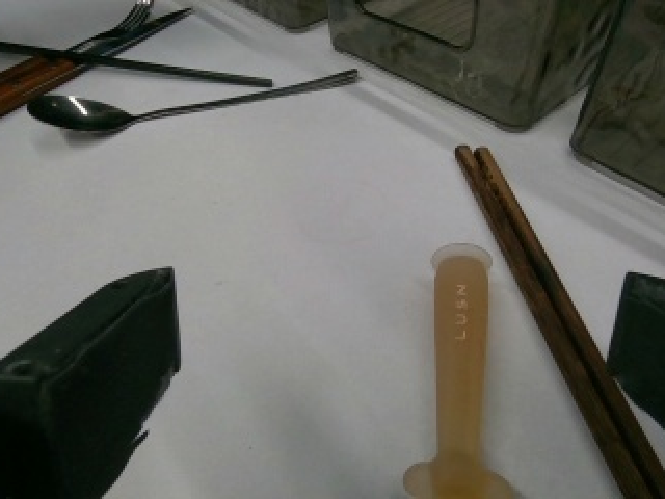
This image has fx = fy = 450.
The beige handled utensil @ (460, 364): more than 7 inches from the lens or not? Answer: No.
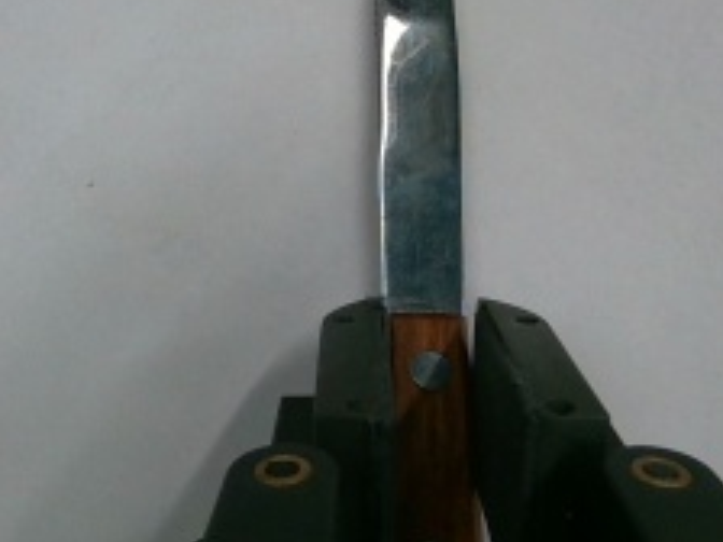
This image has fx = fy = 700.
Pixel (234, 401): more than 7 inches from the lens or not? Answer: No.
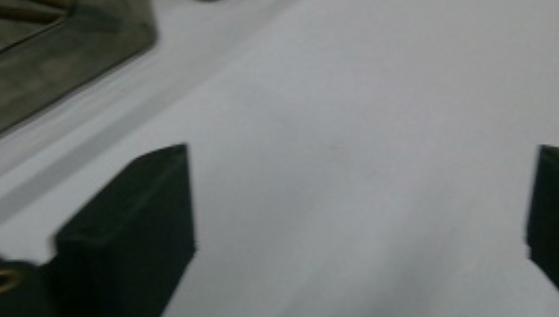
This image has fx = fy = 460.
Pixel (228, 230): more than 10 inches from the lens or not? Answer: No.
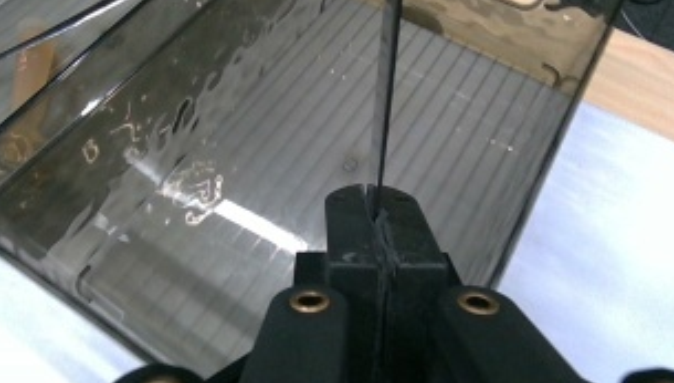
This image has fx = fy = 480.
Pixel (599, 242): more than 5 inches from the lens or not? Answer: Yes.
